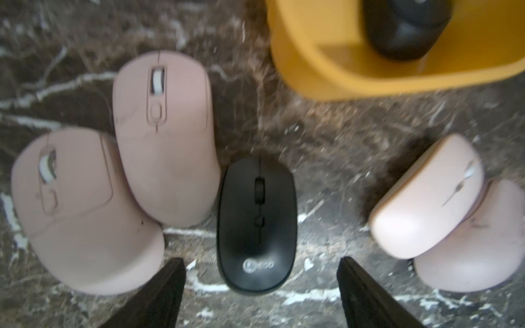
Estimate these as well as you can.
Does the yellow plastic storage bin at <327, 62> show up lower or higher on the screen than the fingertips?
higher

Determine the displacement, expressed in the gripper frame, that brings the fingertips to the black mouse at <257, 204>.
left 0.002 m, up 0.009 m and forward 0.038 m

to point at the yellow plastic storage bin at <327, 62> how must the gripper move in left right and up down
right 0.030 m and up 0.089 m

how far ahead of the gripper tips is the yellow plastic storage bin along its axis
approx. 0.029 m

